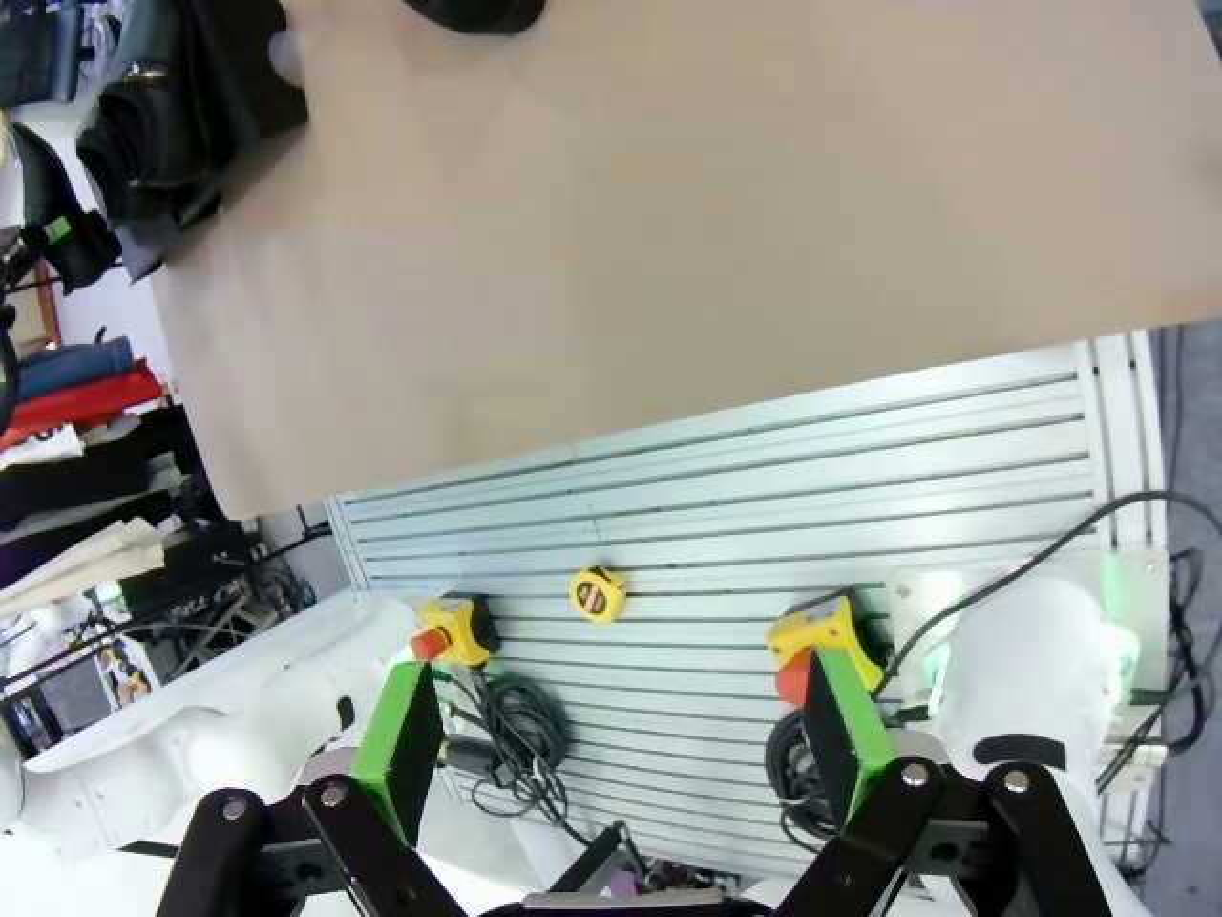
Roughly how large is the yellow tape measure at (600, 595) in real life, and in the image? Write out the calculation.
True size ≈ 6.2 cm
Edges: (572, 581), (624, 607)
Size in pixels = √((624 - 572)² + (607 - 581)²) = 58 px
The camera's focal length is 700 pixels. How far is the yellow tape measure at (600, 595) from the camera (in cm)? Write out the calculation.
Distance = focal length × true size / size in pixels = 700 × 6.2 / 58 = 74.8 cm
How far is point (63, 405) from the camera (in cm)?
136.3
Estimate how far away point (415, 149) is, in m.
0.508
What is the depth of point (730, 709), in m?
0.703
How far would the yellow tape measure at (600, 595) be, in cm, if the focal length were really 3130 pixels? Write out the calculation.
Distance = focal length × true size / size in pixels = 3130 × 6.2 / 58 = 334.6 cm
